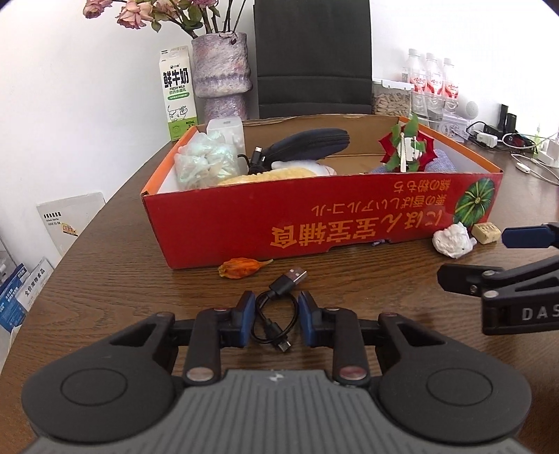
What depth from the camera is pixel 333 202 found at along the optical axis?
181 millimetres

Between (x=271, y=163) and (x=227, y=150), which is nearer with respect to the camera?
(x=227, y=150)

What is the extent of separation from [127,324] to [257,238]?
12.0cm

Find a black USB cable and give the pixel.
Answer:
[276,325]

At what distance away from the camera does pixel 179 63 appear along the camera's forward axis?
1.557ft

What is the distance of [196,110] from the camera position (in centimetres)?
55.3

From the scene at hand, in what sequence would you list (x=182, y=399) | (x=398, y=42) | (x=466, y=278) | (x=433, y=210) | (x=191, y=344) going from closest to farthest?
(x=182, y=399) < (x=191, y=344) < (x=466, y=278) < (x=433, y=210) < (x=398, y=42)

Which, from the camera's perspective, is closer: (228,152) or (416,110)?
(228,152)

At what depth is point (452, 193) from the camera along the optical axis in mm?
188

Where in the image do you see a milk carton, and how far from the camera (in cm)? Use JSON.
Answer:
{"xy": [176, 94], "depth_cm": 51.4}

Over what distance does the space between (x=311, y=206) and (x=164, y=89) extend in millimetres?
531

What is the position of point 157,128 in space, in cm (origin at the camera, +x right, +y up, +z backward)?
(-34.6, 30.1, -65.0)

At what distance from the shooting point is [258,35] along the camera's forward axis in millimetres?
438

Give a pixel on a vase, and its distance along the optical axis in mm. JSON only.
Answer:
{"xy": [220, 66], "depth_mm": 461}

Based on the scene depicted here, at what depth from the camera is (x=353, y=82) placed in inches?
19.36

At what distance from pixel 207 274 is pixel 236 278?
2.6 centimetres

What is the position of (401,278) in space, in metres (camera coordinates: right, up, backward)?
(0.096, -0.035, -0.186)

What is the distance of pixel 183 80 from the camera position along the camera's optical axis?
0.499 metres

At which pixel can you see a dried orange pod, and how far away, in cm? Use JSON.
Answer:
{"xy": [241, 267], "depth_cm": 19.3}

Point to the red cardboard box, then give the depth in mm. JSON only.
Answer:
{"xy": [314, 224], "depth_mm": 191}

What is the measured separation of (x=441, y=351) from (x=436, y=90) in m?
0.747

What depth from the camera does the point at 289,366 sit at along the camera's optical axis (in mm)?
138
